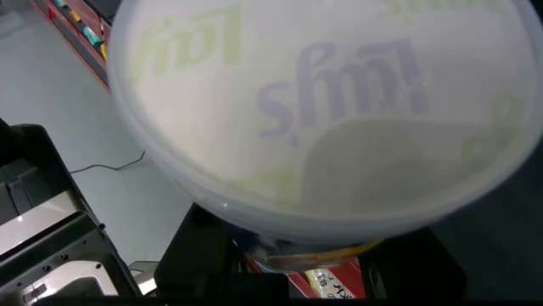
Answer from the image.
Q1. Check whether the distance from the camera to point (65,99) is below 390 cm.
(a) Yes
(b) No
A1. (a) Yes

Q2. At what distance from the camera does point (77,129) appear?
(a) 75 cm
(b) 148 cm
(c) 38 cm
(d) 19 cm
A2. (b) 148 cm

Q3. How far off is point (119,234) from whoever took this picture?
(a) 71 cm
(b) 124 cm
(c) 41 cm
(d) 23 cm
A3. (b) 124 cm

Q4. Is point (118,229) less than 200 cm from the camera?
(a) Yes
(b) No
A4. (a) Yes

